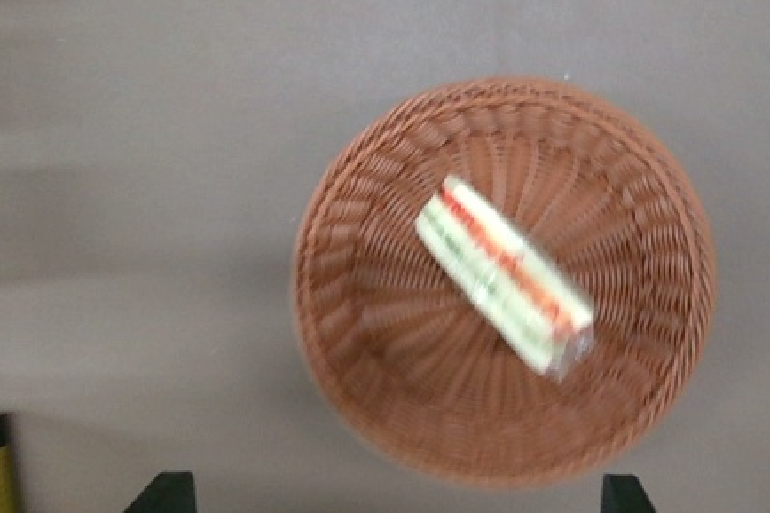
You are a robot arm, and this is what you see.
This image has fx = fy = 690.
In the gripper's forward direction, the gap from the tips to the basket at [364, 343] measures 35.3 cm.
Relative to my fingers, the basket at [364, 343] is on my left.
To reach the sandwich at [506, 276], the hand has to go right.
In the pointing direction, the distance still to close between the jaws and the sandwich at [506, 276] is 27.4 cm.
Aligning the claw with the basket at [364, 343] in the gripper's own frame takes 5.5 cm left and 6.8 cm down.
